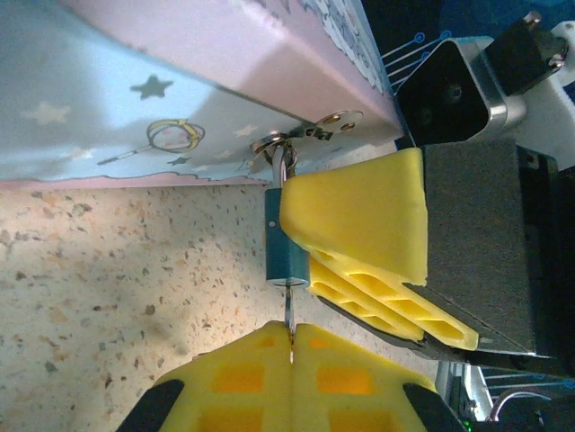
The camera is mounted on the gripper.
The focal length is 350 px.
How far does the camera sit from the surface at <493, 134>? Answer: I'd estimate 140 millimeters.
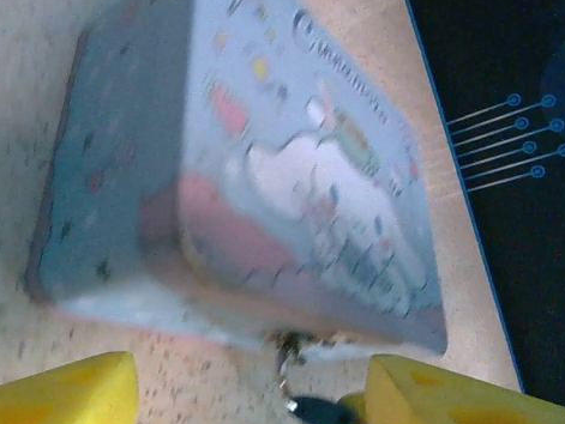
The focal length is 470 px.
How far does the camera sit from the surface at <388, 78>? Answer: I'd estimate 532 millimeters.
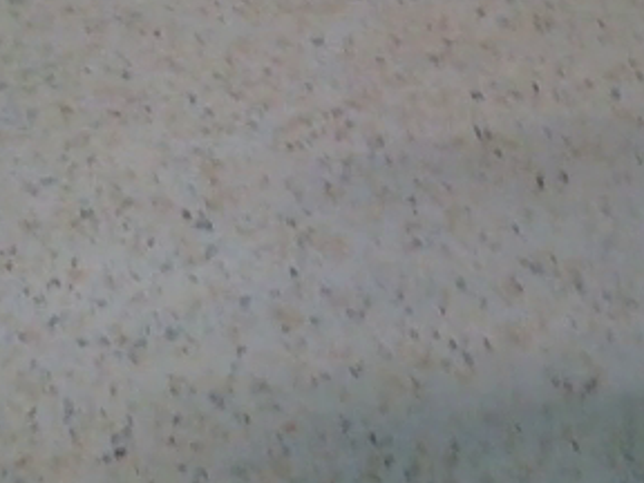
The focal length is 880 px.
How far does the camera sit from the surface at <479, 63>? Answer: I'd estimate 274 millimeters.
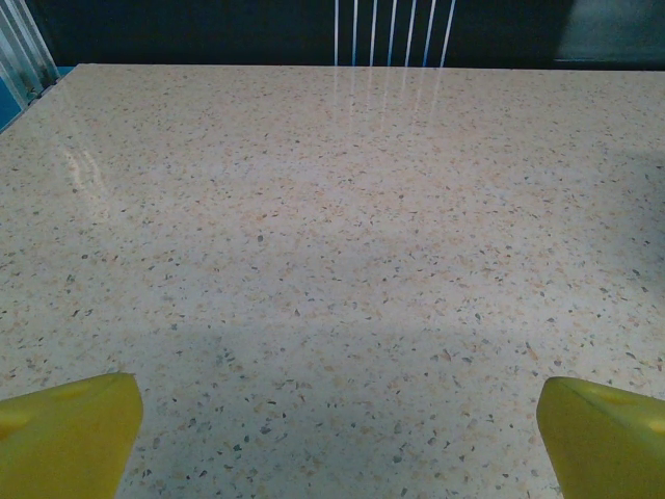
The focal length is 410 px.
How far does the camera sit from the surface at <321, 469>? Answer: I'd estimate 153 millimeters.
